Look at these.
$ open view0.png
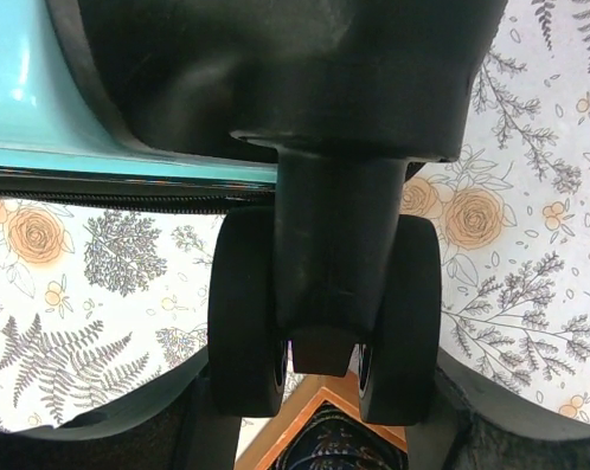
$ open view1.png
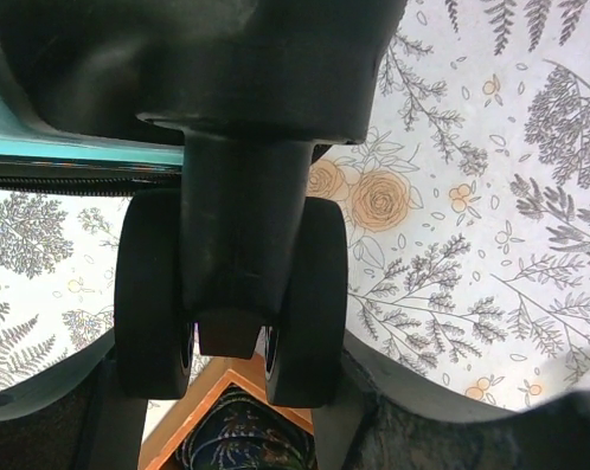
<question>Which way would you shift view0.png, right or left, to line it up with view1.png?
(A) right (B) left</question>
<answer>B</answer>
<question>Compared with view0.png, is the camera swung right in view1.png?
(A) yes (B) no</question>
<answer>A</answer>
